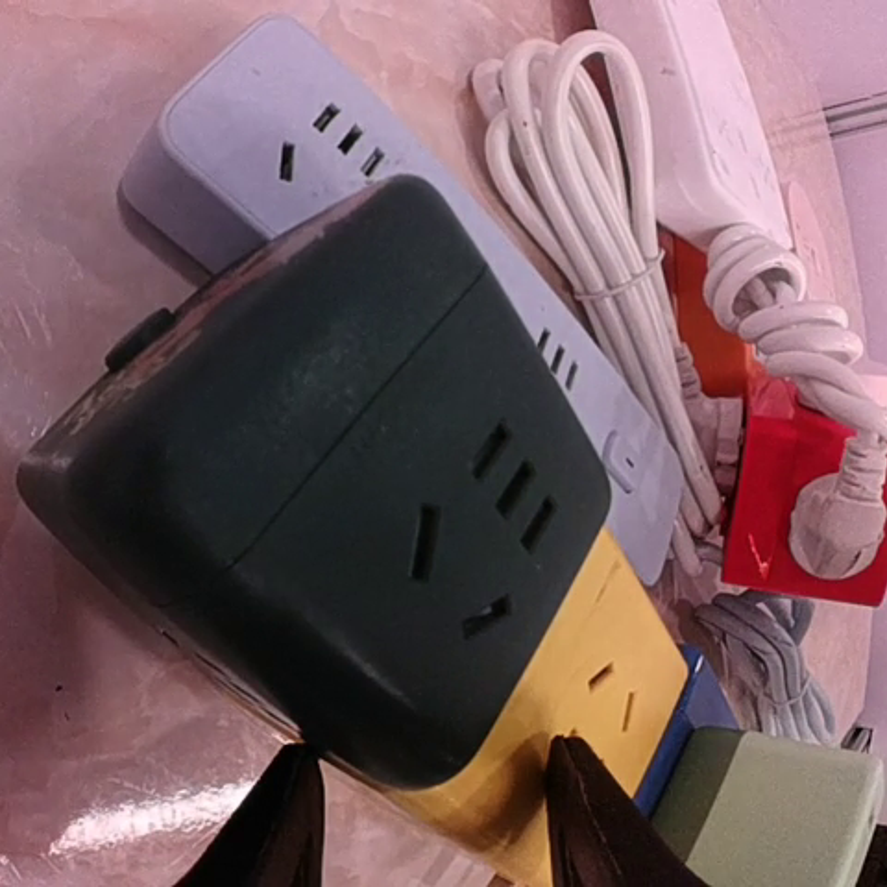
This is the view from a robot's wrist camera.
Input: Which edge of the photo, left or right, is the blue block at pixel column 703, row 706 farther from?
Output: Left.
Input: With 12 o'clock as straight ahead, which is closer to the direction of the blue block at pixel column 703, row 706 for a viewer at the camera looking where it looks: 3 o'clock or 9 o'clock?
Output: 3 o'clock.
